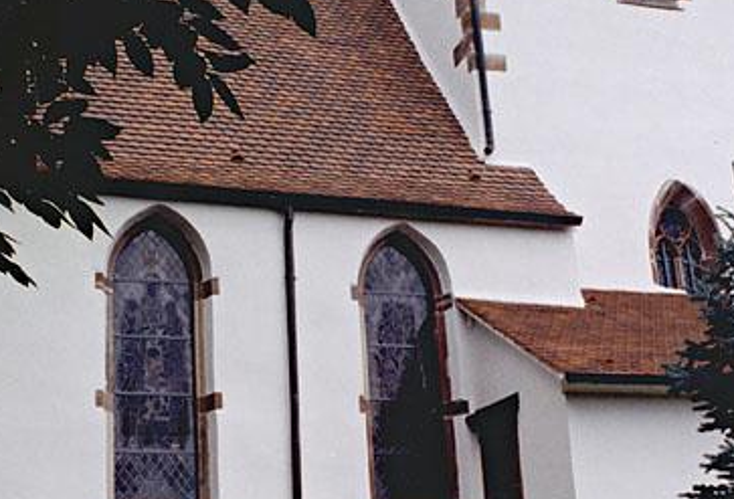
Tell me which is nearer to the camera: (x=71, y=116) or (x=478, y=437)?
(x=71, y=116)

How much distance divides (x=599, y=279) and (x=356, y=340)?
340 centimetres

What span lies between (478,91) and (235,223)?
386 centimetres

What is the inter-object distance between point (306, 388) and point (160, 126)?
332cm

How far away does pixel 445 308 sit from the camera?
14.2m

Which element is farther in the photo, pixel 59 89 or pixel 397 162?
pixel 397 162

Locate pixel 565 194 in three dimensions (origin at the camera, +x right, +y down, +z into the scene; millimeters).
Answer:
(2366, -649, 15560)

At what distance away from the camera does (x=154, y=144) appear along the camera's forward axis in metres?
13.7

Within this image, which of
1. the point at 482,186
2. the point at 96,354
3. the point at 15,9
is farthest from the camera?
the point at 482,186

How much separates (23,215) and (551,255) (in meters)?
5.90

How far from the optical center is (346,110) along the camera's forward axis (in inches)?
614

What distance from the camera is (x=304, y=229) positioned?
44.9ft

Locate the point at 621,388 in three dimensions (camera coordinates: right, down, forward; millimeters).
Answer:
(2451, 1346, 12481)

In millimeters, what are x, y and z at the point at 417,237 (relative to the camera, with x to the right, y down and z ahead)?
(553, -131, 14225)

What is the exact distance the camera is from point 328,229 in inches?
543

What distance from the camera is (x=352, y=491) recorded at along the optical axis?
1298 cm

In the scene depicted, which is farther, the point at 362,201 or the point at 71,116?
the point at 362,201

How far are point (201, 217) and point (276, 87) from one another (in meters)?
2.84

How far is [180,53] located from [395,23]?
44.0 ft

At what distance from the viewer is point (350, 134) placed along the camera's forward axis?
49.5 feet

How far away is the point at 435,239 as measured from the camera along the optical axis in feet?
46.8

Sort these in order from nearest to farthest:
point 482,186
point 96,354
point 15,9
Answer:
1. point 15,9
2. point 96,354
3. point 482,186

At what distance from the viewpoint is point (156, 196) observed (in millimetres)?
13099
